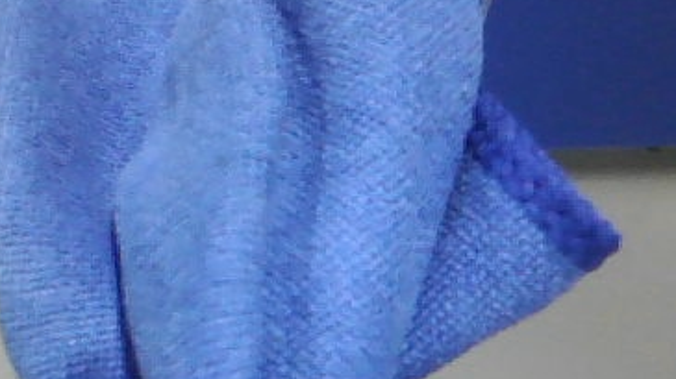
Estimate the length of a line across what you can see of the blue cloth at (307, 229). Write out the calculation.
Real span ≈ 7.0 cm
Edge pixels: (17, 370), (518, 127)
Apparent span = √((518 - 17)² + (370 - 127)²) = 557 px
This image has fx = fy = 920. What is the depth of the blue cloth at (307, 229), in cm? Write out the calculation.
Distance = focal length × real span / apparent span = 920 × 7.0 / 557 = 11.6 cm
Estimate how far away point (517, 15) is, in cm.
116.3
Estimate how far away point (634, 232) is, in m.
1.355
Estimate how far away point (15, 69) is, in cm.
12.7
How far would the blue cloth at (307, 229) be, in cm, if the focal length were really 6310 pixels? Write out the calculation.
Distance = focal length × real span / apparent span = 6310 × 7.0 / 557 = 79.3 cm
